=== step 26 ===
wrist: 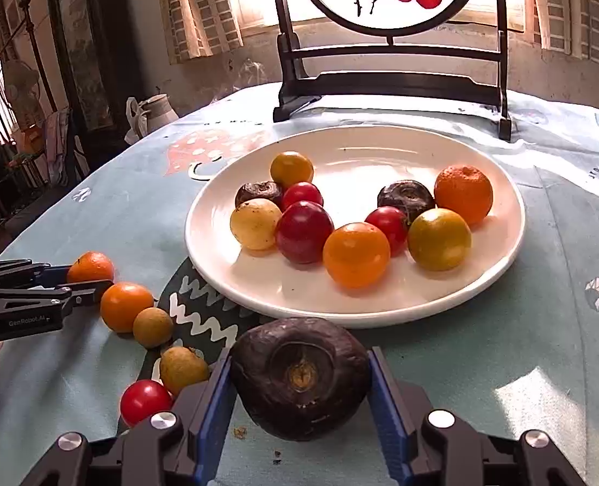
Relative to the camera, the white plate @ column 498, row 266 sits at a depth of 6 in.
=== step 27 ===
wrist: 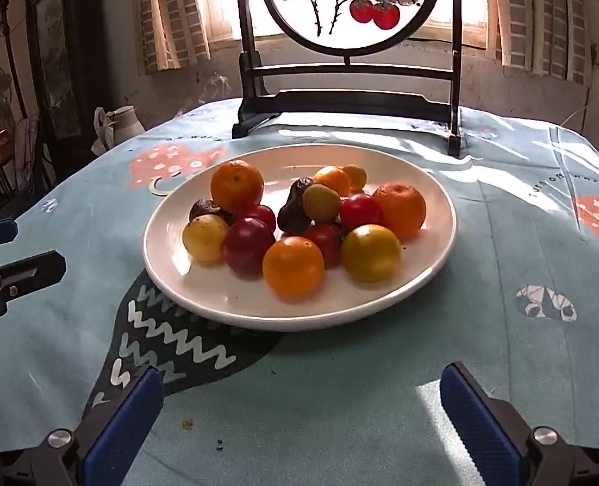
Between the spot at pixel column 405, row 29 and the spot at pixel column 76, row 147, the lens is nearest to the spot at pixel column 405, row 29.
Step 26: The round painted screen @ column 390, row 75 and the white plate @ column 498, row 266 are 16 in apart.
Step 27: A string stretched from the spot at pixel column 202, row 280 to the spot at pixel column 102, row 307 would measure 4 in.
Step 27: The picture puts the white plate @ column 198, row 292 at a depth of 9 in.
